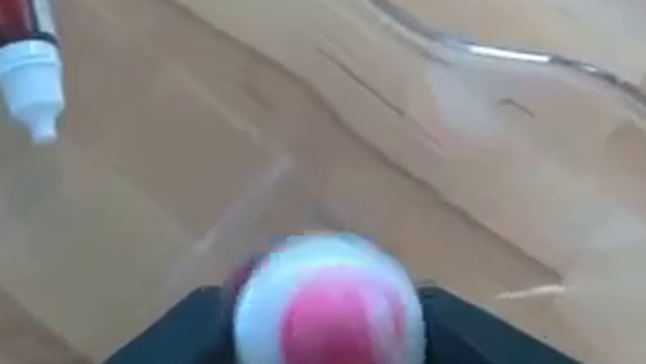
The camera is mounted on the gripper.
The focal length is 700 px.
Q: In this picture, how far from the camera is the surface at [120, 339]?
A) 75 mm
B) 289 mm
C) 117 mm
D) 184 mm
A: D
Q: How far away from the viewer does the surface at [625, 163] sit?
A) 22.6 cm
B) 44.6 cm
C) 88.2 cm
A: A
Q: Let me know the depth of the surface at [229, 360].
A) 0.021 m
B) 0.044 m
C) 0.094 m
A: C
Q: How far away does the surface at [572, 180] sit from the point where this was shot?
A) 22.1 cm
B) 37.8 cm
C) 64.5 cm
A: A
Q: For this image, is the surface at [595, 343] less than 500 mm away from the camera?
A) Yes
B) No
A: A
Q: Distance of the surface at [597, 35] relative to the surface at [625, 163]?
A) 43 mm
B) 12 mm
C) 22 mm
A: A
